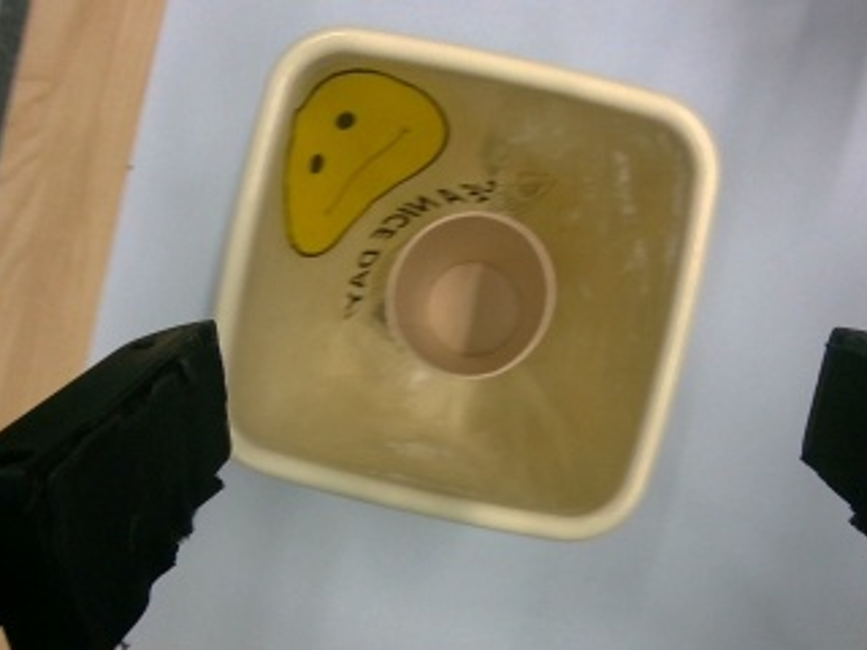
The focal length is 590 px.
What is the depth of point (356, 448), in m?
0.23
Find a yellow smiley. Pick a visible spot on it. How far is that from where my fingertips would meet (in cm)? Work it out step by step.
Where the fingertips would meet: at (510, 364), depth ≈ 11.4 cm
Yellow smiley: at (356, 150), depth ≈ 24.5 cm
Forward = object depth - fingertip depth = 24.5 - 11.4 = 13.1 cm
Right of the fingertips ≈ -5.3 cm
Down from the fingertips ≈ -8.1 cm
Distance = √(forward² + right² + down²) = √(13.1² + (-5.3)² + (-8.1)²) = 16.3 cm
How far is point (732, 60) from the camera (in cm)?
34.1
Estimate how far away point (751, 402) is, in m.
0.34
